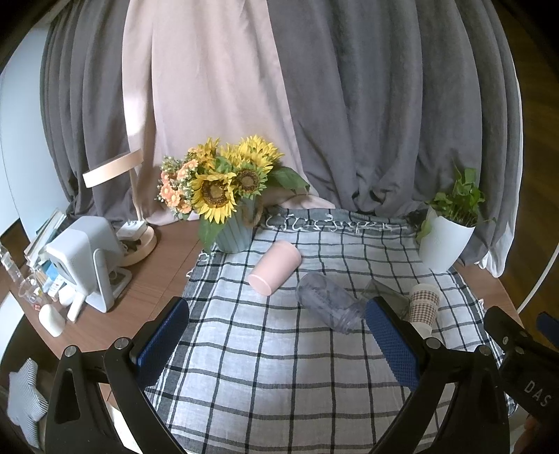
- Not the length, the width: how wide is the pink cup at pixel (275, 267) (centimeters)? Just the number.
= 7.0
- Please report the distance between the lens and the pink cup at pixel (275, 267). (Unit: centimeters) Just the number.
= 41.2
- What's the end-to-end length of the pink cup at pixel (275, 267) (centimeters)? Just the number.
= 12.2
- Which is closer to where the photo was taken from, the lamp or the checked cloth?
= checked cloth
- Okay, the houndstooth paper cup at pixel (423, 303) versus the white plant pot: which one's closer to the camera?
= houndstooth paper cup
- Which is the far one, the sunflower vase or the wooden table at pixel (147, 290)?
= wooden table
